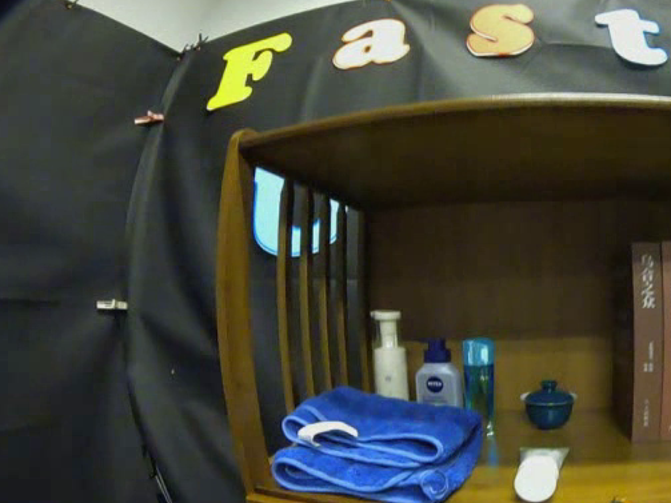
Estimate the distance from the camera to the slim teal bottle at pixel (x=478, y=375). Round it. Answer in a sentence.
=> It's 0.48 meters away.
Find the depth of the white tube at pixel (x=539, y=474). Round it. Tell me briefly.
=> About 0.28 meters from the camera.
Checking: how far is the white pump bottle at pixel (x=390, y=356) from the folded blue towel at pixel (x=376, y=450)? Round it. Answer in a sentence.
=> My estimate is 0.20 meters.
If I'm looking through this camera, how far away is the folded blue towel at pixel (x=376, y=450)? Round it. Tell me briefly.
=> Maybe 0.35 meters.
